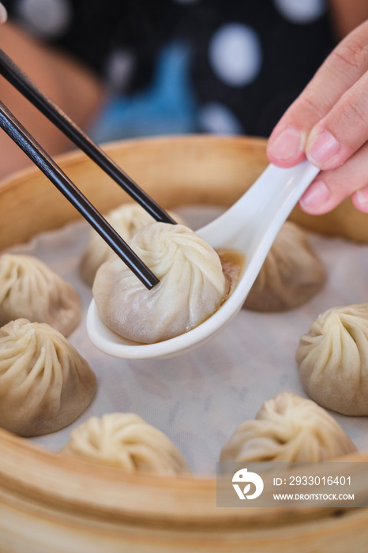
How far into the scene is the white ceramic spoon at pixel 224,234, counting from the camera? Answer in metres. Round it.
0.34m.
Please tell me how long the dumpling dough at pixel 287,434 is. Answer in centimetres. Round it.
4cm.
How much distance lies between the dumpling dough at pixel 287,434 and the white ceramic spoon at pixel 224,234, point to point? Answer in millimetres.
102mm.
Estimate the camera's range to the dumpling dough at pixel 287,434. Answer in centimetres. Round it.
27cm.
